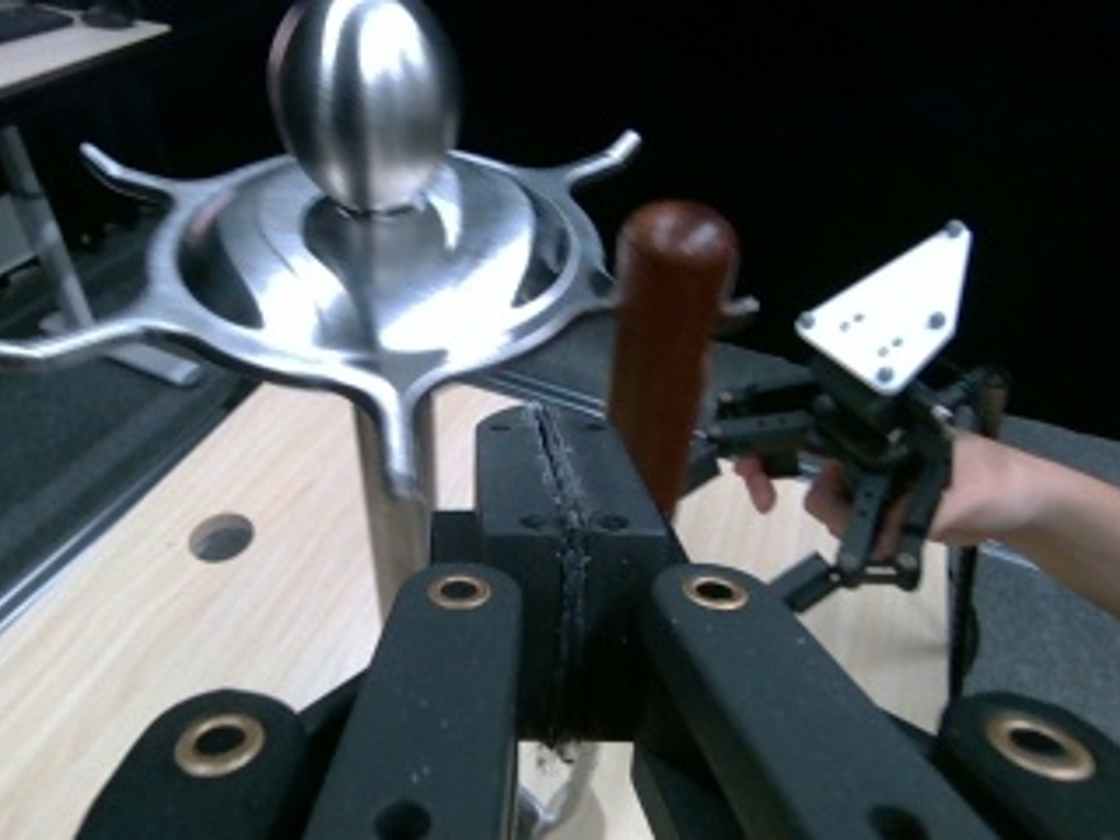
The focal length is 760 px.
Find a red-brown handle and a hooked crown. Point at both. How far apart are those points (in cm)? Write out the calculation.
Red-brown handle: at (666, 330), depth: about 13.6 cm
Hooked crown: at (369, 264), depth: about 12.9 cm
Gap across the image: about 5.3 cm
Depth gap = 13.6 - 12.9 = 0.7 cm
Distance = sqrt(gap across the image^2 + depth gap^2) = sqrt(5.3^2 + 0.7^2) = 5.3 cm
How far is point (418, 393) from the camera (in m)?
0.118
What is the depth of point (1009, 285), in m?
1.257
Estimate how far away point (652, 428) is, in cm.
15.1
